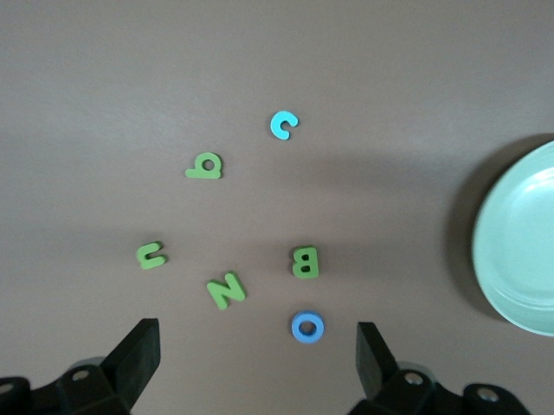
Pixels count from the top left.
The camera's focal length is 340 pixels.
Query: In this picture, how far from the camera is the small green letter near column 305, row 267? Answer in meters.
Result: ~0.337m
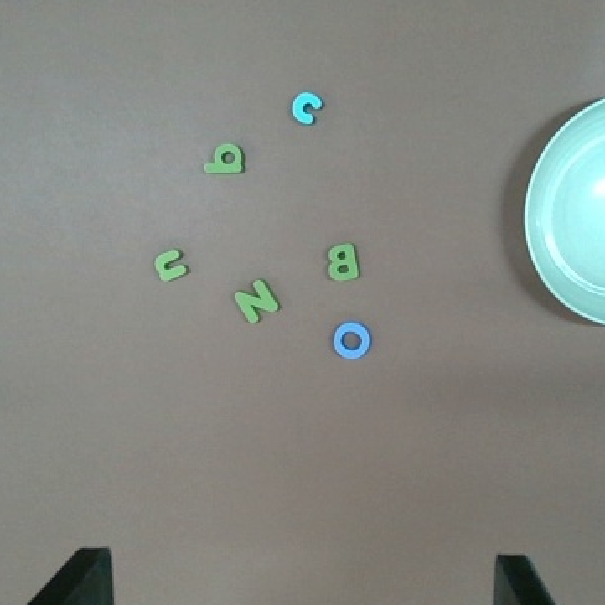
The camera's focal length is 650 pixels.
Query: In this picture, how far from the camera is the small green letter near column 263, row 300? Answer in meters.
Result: ~0.580m
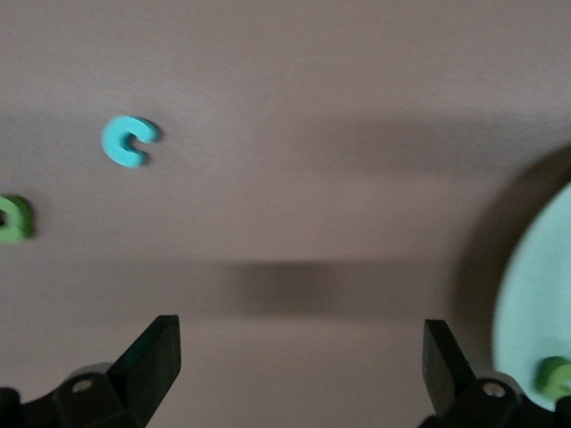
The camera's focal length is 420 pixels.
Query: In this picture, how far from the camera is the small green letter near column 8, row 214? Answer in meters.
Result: ~0.214m
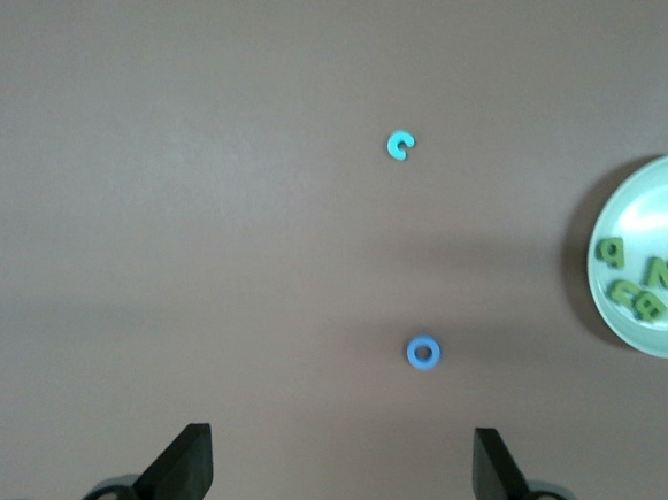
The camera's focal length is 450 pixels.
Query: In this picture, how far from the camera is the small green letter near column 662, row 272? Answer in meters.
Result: ~0.430m
